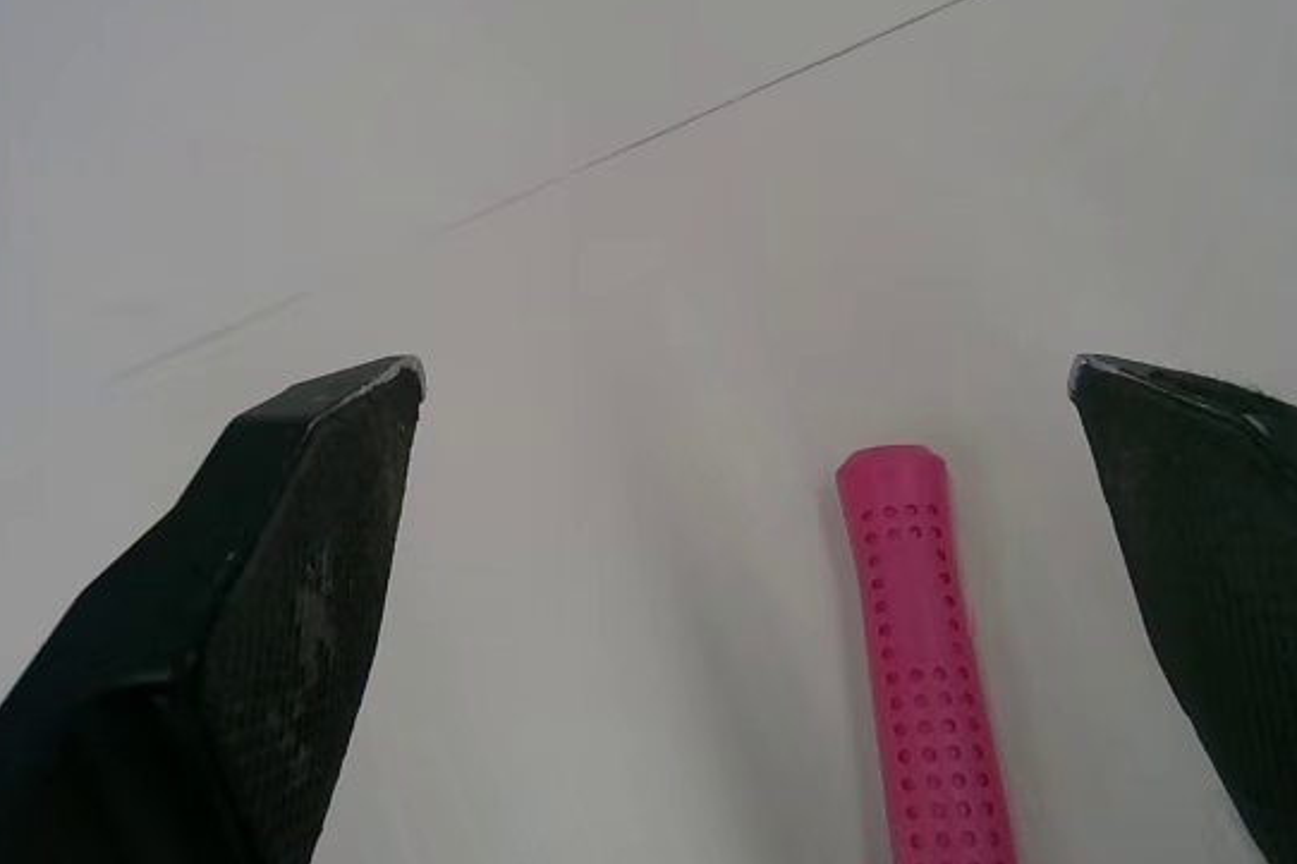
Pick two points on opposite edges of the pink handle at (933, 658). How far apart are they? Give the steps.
Physical size ~ 2.1 cm
Endpoints: (868, 669), (972, 652)
Size in the image = sqrt((972 - 868)**2 + (669 - 652)**2) = 105 px
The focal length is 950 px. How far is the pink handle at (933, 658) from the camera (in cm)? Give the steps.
Distance from the camera = focal length * physical size / size in the image = 950 * 2.1 / 105 = 19.0 cm
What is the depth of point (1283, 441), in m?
0.071
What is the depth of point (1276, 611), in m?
0.067
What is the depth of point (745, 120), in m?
0.289
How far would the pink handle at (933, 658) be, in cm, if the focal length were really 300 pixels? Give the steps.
Distance from the camera = focal length * physical size / size in the image = 300 * 2.1 / 105 = 6.0 cm
